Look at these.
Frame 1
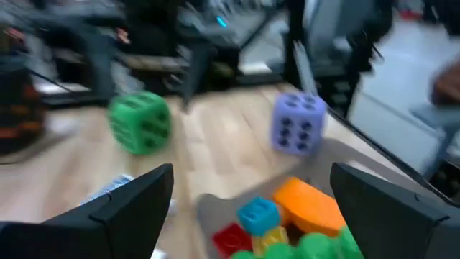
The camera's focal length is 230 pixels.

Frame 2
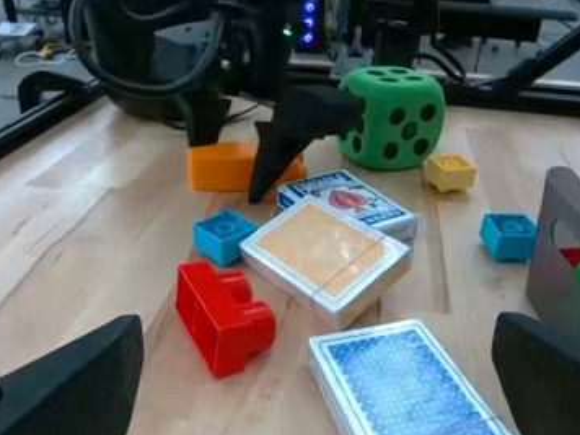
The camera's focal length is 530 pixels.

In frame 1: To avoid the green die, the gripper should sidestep right.
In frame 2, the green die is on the right.
